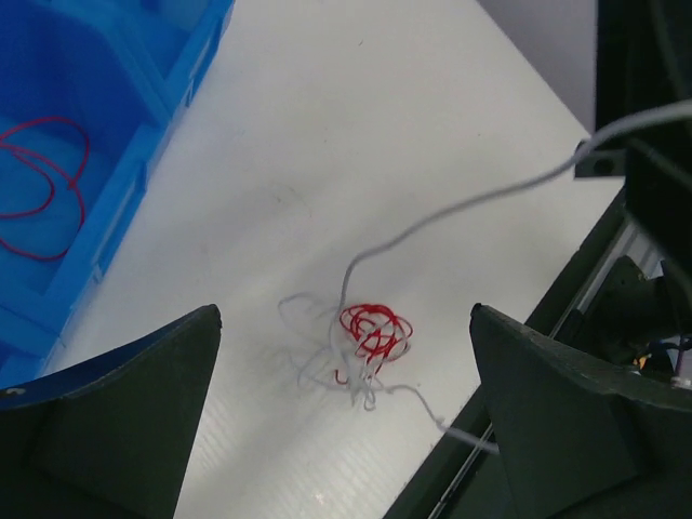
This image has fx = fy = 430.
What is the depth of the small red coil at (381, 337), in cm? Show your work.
Real size ~ 5.4 cm
Endpoints: (358, 305), (396, 358)
Size in the image = sqrt((396 - 358)**2 + (358 - 305)**2) = 65 px
Distance from the camera = focal length * real size / size in the image = 430 * 5.4 / 65 = 35.7 cm
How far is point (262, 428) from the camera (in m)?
0.282
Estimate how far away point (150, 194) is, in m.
0.309
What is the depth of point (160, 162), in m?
0.321
